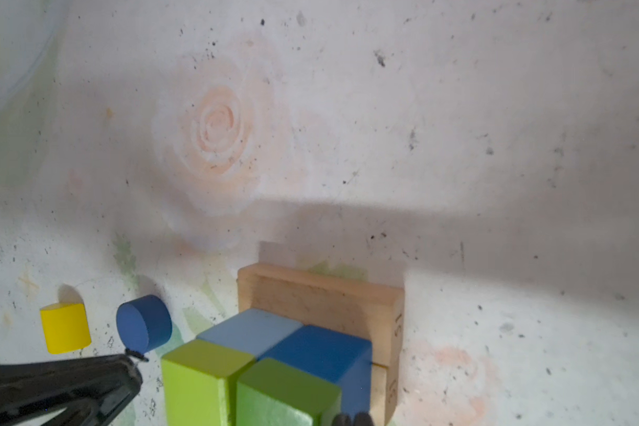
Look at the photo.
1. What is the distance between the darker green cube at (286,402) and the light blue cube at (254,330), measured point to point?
Approx. 4.5 cm
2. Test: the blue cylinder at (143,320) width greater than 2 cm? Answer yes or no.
Yes
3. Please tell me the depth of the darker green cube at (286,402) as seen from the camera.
Approx. 9.7 cm
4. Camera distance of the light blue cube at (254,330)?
Approx. 13.8 cm
